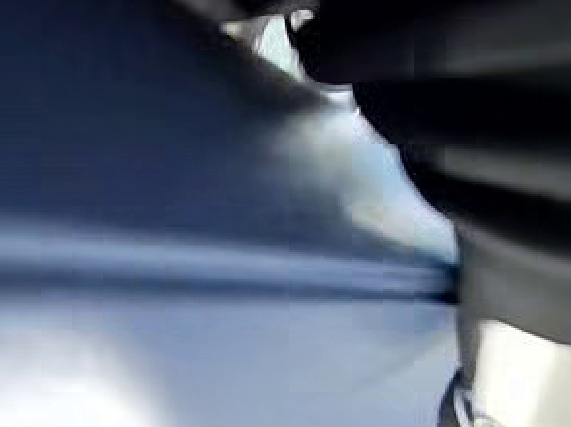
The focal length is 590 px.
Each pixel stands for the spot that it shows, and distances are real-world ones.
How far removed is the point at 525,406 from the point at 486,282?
0.02m

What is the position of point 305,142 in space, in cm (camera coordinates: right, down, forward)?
(0.3, -1.0, 9.4)

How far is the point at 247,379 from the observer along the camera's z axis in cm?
9.0

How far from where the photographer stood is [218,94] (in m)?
0.09

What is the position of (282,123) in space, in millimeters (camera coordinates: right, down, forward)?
(-1, -13, 93)

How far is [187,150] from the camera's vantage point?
0.08 meters

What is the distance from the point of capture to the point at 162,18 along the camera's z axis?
0.296 ft

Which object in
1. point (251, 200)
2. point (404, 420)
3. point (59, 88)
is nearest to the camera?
point (59, 88)

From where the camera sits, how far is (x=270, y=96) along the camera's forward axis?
0.09 metres

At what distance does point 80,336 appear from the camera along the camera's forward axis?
5.7 cm

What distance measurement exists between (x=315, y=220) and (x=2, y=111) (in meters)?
0.05

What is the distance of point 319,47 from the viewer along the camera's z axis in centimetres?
7.4

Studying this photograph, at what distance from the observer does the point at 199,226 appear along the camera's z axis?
73mm

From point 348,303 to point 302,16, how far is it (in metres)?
0.04

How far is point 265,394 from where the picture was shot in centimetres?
9.5

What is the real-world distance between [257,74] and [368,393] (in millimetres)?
60

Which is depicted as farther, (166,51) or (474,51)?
(166,51)

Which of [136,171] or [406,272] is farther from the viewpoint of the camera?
[406,272]

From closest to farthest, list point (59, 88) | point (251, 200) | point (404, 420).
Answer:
point (59, 88)
point (251, 200)
point (404, 420)

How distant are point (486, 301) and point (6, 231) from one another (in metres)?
0.06

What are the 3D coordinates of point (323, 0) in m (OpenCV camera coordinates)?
(0.004, -0.023, 0.072)

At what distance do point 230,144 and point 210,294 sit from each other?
0.02 m

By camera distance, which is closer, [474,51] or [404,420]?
[474,51]
